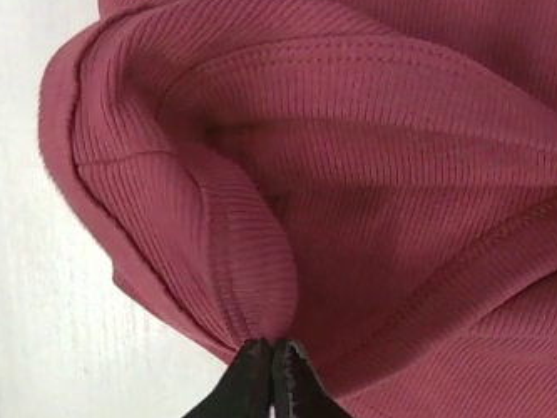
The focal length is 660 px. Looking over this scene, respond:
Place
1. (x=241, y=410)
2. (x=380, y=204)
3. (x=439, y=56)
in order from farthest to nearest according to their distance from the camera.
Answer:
(x=380, y=204) → (x=439, y=56) → (x=241, y=410)

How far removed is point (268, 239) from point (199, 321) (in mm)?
25

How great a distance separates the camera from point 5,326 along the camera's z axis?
0.769 feet

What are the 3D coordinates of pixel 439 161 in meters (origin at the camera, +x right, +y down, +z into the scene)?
(0.039, -0.011, 0.161)

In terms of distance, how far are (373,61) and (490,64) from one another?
0.039m

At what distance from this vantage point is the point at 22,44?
217 millimetres

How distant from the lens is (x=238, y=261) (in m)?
0.146

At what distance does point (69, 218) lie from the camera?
223 mm

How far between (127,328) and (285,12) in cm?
12.5

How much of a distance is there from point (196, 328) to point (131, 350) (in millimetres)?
84

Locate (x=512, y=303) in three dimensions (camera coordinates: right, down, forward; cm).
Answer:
(5.9, 2.4, 16.3)

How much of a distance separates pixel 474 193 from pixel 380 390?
0.227 ft

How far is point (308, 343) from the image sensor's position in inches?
6.74

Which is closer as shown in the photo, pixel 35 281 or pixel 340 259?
pixel 340 259

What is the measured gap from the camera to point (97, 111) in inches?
5.78

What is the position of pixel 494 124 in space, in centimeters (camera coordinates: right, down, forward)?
(4.9, -1.9, 15.1)

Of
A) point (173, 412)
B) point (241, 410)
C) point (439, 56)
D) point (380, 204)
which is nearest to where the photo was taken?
point (241, 410)

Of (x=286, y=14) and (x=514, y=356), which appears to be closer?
(x=286, y=14)

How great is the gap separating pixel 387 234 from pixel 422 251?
1.0cm

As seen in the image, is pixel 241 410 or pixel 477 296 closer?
pixel 241 410

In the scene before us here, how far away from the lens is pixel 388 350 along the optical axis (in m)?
0.170

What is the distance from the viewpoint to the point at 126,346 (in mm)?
226

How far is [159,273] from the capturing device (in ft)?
0.498
